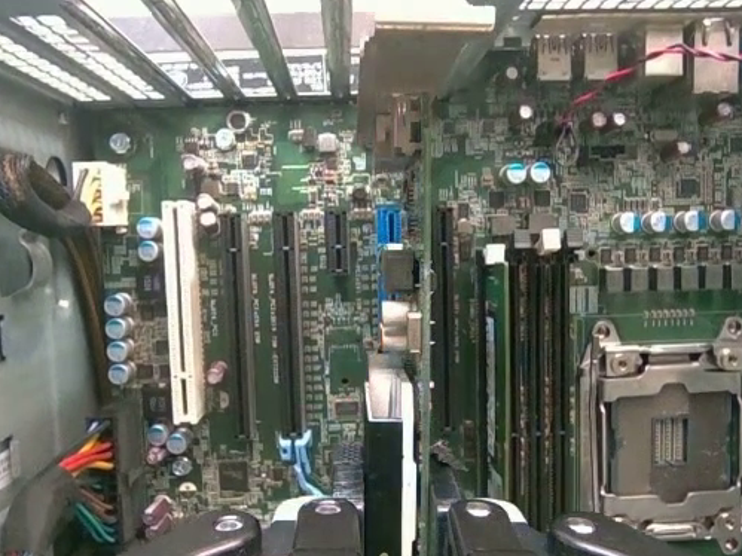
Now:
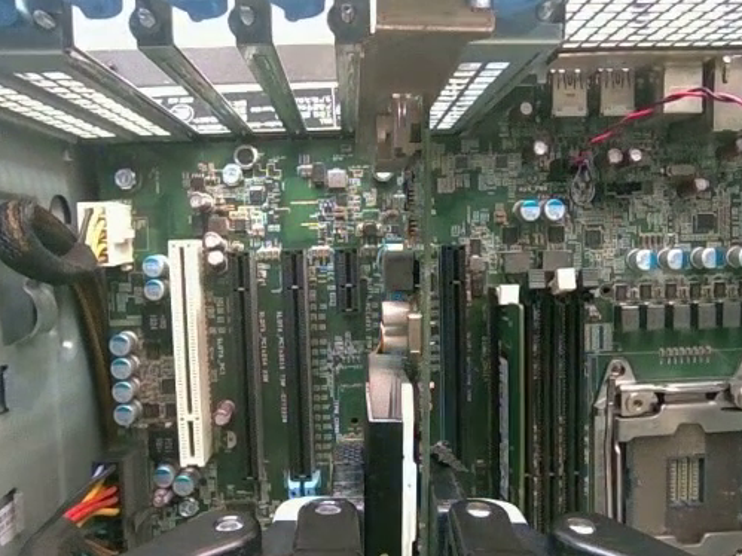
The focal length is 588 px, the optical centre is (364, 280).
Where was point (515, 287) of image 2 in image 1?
[501, 246]
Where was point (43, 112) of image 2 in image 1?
[39, 67]
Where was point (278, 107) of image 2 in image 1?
[270, 69]
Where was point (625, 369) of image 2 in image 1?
[610, 331]
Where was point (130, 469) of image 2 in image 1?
[124, 426]
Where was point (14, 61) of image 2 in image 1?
[9, 3]
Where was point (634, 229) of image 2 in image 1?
[618, 193]
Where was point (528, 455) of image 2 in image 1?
[515, 415]
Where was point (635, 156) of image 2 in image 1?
[619, 120]
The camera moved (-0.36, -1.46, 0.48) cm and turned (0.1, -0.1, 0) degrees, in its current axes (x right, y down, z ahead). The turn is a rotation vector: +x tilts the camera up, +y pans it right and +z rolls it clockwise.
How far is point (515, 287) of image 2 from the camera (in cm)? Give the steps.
In image 1: (501, 246)
Lens distortion: small
Without the rotation = (501, 246) rotated by (-0.1, 0.1, 0) degrees = (502, 247)
Disparity in y = 247 − 287 = -40 px
Pixels from centre = 247 − 280 = -33 px
Depth = (focal length × move down − pixels from centre × move ahead) / disparity = (588 × (-1.46) − (-33) × 0.48) / (-40) = (-858.48 − (-15.84)) / (-40) = -842.64 / (-40) = 21.1 cm
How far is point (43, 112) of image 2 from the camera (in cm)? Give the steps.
In image 1: (39, 67)
Lens distortion: small
Without the rotation = (39, 67) rotated by (-0.1, 0.1, 0) degrees = (41, 68)
Disparity in y = 68 − 112 = -44 px
Pixels from centre = 68 − 280 = -212 px
Depth = (focal length × move down − pixels from centre × move ahead) / disparity = (588 × (-1.46) − (-212) × 0.48) / (-44) = (-858.48 − (-101.76)) / (-44) = -756.72 / (-44) = 17.2 cm
